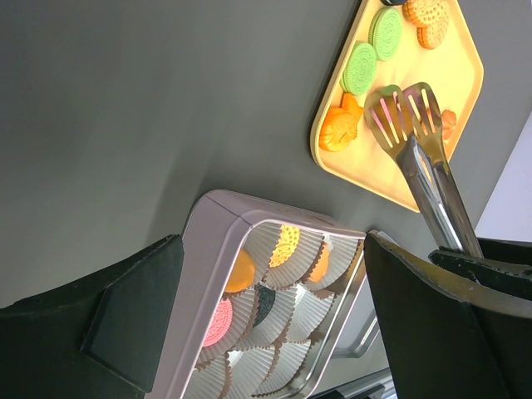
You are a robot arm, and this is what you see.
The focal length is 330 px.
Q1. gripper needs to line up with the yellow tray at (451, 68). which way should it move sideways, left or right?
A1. Right

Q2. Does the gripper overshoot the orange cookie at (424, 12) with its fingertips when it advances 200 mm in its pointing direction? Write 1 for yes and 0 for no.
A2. 0

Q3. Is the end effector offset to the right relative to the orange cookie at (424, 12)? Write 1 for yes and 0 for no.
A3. 0

